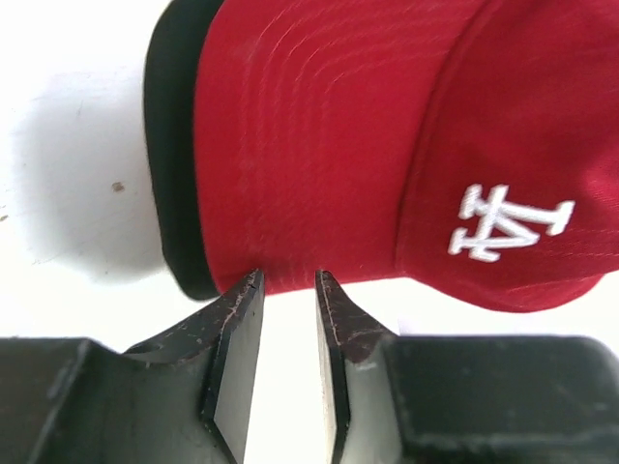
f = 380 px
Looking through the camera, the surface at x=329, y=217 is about 17 centimeters away.
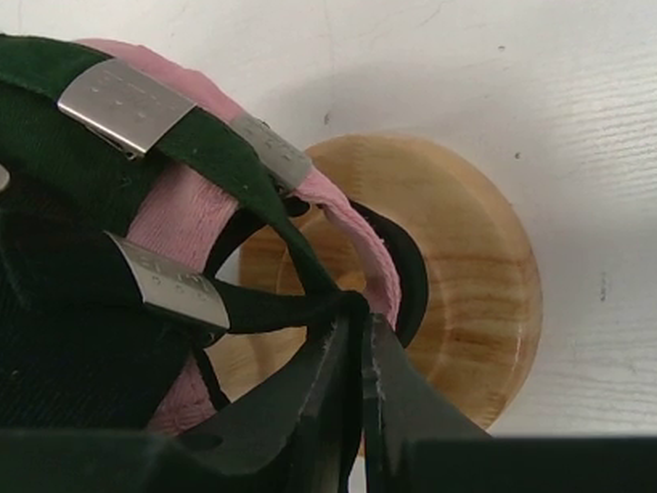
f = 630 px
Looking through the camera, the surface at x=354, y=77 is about 30 centimeters away.
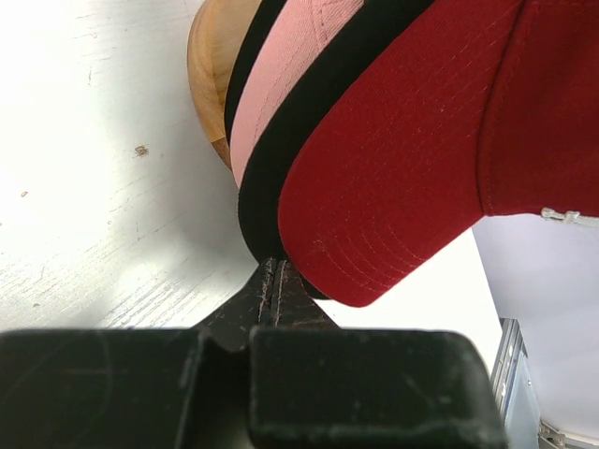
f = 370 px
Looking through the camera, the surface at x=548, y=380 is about 67 centimeters away.
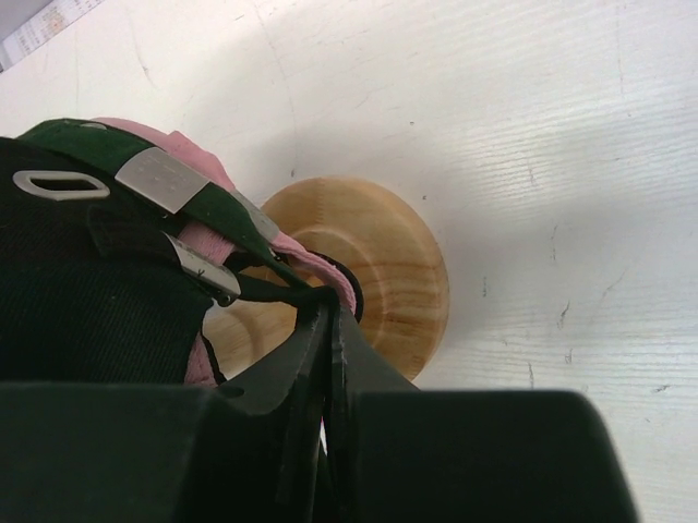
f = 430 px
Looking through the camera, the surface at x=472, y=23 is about 23 centimeters away.
